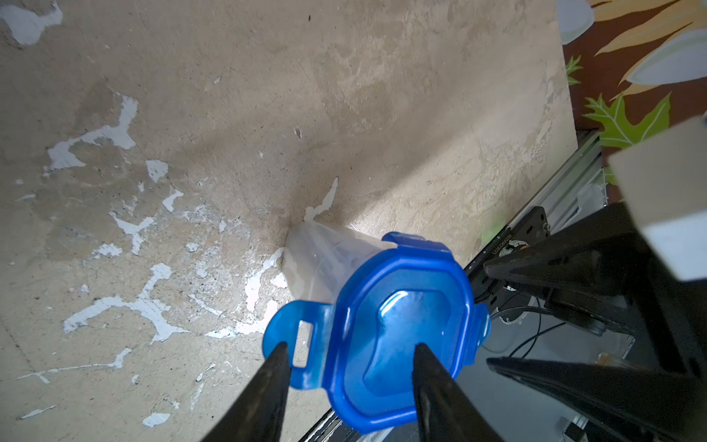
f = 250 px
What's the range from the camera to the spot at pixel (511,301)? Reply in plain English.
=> About 38.6 centimeters.
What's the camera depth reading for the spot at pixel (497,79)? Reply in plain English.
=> That's 32.6 centimeters.
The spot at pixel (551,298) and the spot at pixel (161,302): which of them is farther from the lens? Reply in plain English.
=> The spot at pixel (551,298) is further away.
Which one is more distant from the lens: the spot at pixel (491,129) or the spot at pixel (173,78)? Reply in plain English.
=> The spot at pixel (491,129) is the more distant one.
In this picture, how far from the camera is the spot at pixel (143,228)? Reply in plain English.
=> Close to 18.5 centimeters.
